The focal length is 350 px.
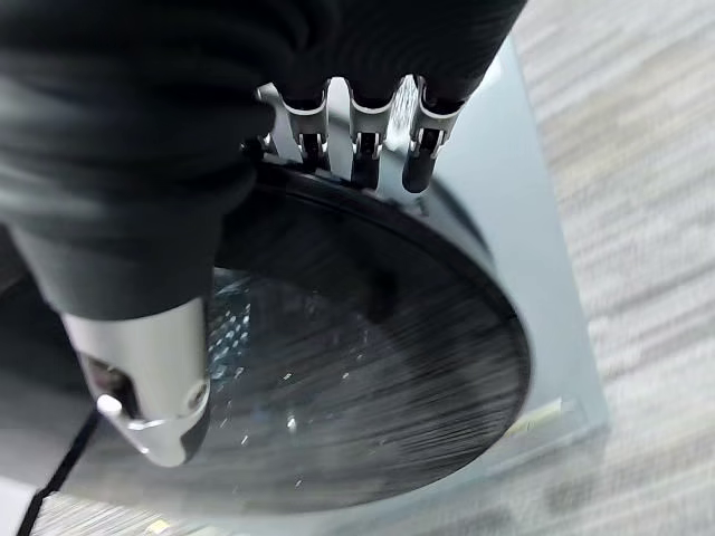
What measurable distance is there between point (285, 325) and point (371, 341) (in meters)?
0.040

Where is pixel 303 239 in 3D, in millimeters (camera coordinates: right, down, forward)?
(-13, -16, 126)

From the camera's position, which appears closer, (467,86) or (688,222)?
(467,86)

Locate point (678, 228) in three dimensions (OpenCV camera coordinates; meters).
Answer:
(0.551, -0.091, 0.568)

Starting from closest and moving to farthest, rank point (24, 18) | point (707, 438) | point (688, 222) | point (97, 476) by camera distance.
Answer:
point (24, 18) → point (97, 476) → point (707, 438) → point (688, 222)

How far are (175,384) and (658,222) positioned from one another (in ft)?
2.564

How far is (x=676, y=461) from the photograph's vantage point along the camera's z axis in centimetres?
40.8

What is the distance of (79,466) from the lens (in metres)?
0.221

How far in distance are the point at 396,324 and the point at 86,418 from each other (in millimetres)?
175

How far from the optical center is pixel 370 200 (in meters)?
0.118

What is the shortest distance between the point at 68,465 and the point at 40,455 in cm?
1.7

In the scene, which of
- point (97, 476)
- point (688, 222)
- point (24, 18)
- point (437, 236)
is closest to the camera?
point (24, 18)

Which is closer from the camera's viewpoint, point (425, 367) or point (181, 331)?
point (181, 331)

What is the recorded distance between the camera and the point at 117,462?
0.221 meters

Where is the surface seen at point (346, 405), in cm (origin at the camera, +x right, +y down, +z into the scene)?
(0.4, 6.6, 19.1)

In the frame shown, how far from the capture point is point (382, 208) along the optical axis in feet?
0.388

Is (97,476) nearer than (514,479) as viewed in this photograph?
Yes

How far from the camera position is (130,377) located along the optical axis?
7.1cm

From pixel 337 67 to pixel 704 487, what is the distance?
58.0 centimetres

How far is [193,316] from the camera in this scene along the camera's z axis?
2.78 inches

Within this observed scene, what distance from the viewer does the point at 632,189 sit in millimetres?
655

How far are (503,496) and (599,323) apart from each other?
0.305 m

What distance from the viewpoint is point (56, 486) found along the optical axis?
24.1 centimetres
